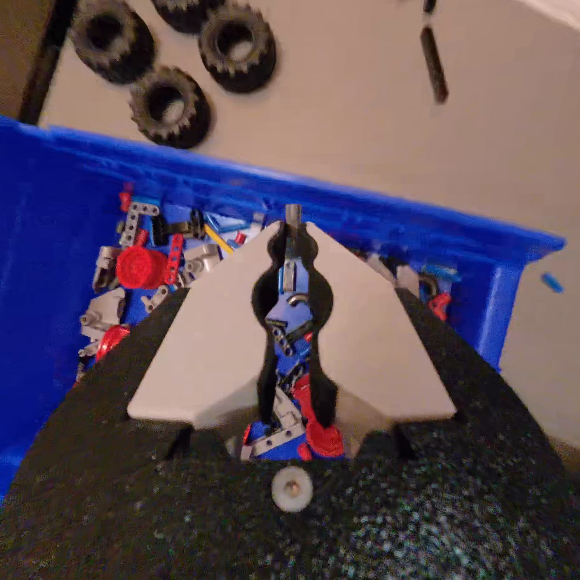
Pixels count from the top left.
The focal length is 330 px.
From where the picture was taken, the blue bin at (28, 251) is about 20.0 centimetres away.
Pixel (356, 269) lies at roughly 10.5 centimetres from the camera.
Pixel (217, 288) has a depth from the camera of 9.7 centimetres.
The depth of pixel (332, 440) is 23.4 centimetres.
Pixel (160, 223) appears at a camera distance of 25.2 centimetres.
